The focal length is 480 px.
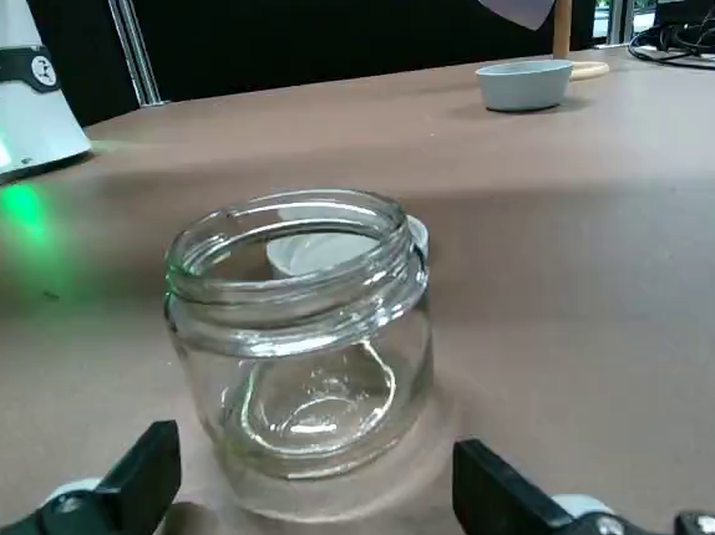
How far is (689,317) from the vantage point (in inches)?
7.81

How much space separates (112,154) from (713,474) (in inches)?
29.86

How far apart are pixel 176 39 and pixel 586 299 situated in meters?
1.263

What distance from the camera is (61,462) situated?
0.167m

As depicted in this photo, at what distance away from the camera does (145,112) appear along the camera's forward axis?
116.5 centimetres

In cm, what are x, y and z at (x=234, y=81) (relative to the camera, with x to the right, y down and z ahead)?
(-31.7, -48.1, 122.7)

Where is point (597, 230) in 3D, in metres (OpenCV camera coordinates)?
(0.139, -0.021, 0.281)

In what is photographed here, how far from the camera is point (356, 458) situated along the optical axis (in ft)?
0.500

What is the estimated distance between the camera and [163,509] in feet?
0.420

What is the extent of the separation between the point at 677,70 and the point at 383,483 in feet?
2.850

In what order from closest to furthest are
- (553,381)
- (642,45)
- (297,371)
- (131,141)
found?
(297,371), (553,381), (131,141), (642,45)

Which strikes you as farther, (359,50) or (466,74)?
(359,50)

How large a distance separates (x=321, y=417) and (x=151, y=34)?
131.1cm

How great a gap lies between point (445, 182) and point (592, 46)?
1033 mm

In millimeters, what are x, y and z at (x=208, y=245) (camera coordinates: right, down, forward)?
(-56, -8, 180)

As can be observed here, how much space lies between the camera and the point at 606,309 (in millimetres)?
211

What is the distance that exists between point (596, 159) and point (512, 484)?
36.5 centimetres

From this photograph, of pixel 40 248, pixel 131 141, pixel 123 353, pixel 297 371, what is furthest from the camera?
pixel 131 141

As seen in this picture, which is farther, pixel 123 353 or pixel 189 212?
pixel 189 212

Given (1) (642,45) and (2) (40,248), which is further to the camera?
(1) (642,45)

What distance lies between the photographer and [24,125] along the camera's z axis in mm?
597

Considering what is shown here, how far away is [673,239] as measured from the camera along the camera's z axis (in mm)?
260

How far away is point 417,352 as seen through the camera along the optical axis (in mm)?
167
